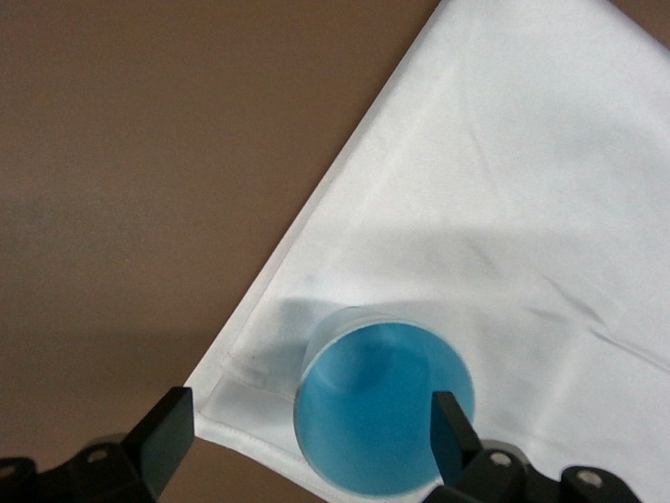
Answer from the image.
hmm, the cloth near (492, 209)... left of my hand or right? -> right
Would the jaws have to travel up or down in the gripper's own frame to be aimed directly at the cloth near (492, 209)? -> up
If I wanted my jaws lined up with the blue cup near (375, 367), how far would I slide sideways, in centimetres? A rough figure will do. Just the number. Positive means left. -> -3
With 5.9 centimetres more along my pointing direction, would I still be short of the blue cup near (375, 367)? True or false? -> true
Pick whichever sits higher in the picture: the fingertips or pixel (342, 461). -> the fingertips
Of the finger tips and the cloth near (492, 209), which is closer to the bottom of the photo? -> the finger tips
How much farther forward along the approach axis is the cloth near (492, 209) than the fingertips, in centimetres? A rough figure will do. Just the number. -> 10
